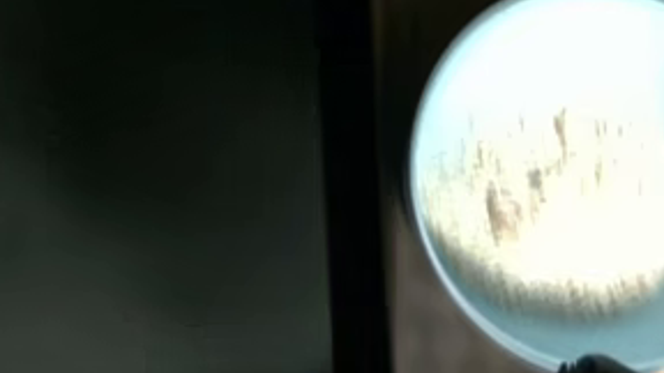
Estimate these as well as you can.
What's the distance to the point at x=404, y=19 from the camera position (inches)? 11.0 in
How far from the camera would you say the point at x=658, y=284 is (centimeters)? 28.5 cm
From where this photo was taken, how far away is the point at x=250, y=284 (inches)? 10.4 in
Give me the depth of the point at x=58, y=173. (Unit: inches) 9.9 in
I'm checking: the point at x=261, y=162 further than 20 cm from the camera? yes
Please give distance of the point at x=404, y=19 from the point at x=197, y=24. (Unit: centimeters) 7.6 cm
